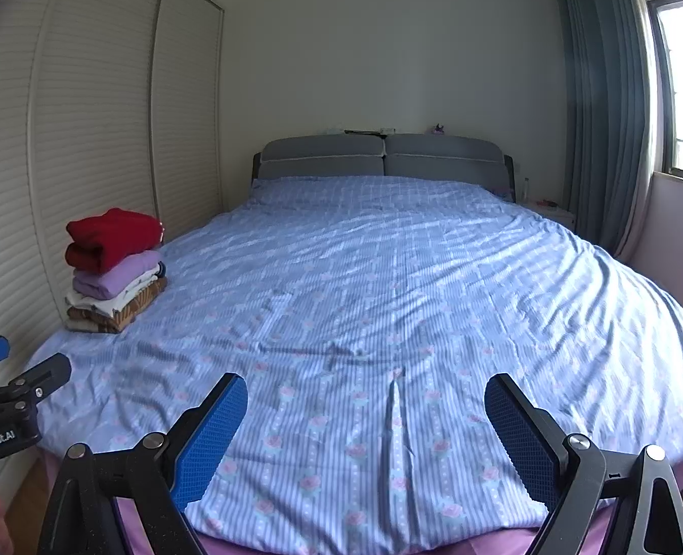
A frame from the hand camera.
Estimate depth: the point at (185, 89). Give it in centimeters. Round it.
About 175 centimeters.

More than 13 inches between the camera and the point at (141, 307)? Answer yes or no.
yes

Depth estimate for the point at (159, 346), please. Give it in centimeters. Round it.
Depth: 48 centimeters.

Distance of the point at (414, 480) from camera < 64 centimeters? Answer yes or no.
yes

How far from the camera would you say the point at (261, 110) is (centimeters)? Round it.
Somewhere near 225 centimeters.

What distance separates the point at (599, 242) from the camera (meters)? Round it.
1.62 meters from the camera.

